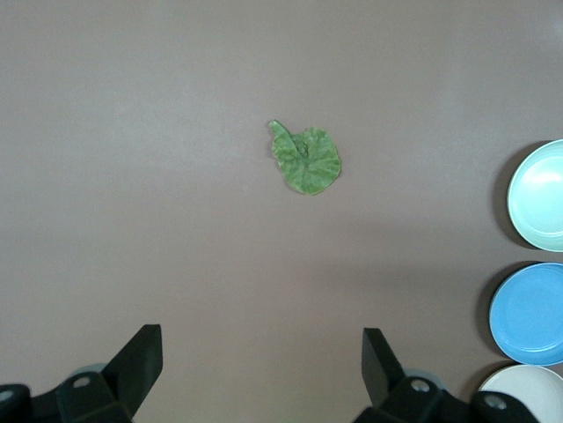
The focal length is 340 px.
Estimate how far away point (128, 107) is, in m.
0.60
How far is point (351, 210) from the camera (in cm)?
61.8
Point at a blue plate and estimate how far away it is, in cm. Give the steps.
Pixel: (526, 306)
Opposite edges: (526, 267), (526, 363)
Size in pixels = 363 − 267 = 96 px
True size ≈ 18.2 cm
Depth = focal length × true size ÷ size in pixels = 340 × 18.2 ÷ 96 = 64.5 cm
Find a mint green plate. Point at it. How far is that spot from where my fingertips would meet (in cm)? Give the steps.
Where the fingertips would meet: at (262, 344), depth ≈ 16.4 cm
Mint green plate: at (537, 184), depth ≈ 59.6 cm
Ahead = object depth − fingertip depth = 59.6 − 16.4 = 43.2 cm
Right of the fingertips ≈ 45.6 cm
Down from the fingertips ≈ -11.6 cm
Distance = √(ahead² + right² + down²) = √(43.2² + 45.6² + (-11.6)²) = 63.9 cm
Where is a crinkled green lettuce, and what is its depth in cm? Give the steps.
Pixel: (308, 158)
Opposite edges: (278, 164), (332, 141)
Size in pixels = √((332 − 278)² + (164 − 141)²) = 59 px
True size ≈ 10.2 cm
Depth = focal length × true size ÷ size in pixels = 340 × 10.2 ÷ 59 = 58.8 cm
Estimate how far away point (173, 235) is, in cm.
62.7
